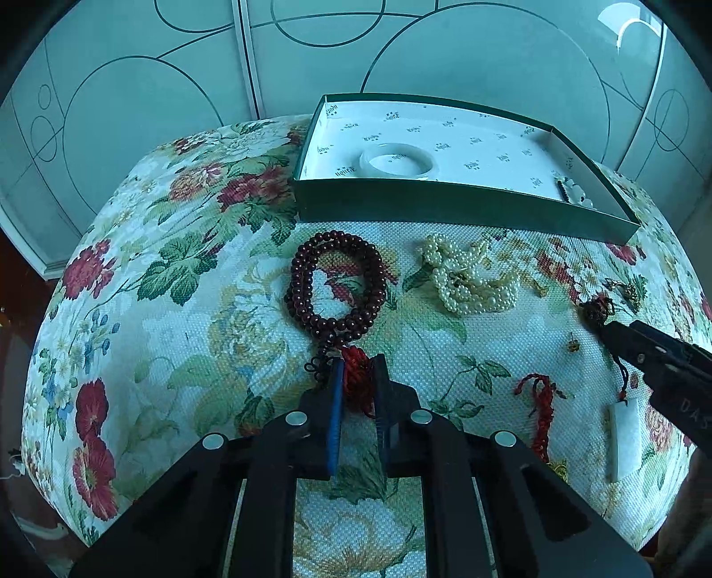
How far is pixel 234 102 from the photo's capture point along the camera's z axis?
313 mm

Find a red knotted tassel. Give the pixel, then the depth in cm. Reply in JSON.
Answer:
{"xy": [356, 371], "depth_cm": 11.7}

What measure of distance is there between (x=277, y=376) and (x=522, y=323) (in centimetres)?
14.0

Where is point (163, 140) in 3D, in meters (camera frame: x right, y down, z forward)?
(-0.351, -0.283, 0.335)

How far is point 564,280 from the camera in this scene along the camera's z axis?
0.519 feet

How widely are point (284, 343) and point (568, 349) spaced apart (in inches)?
6.64

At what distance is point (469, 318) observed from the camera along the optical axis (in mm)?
145

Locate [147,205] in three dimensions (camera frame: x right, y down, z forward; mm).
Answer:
(-226, -98, 214)

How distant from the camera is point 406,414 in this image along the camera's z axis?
8.1 centimetres

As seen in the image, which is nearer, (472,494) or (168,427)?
(472,494)

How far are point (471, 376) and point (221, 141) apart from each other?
0.372 meters

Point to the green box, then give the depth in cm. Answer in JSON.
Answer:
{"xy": [463, 205], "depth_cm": 16.7}

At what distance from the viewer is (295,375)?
0.421 feet

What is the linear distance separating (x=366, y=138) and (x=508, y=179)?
0.499ft

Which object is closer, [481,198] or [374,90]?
[481,198]

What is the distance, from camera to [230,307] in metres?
0.149

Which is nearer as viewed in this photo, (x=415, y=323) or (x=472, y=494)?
(x=472, y=494)

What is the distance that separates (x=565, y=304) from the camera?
0.148 m

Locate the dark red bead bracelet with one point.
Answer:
[338,285]

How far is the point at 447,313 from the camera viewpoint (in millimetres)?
146
